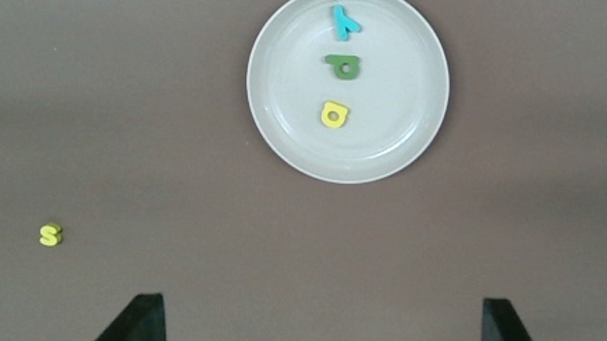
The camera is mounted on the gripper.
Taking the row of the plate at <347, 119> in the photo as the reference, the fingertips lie below it.
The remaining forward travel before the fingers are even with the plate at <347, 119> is 16 inches.
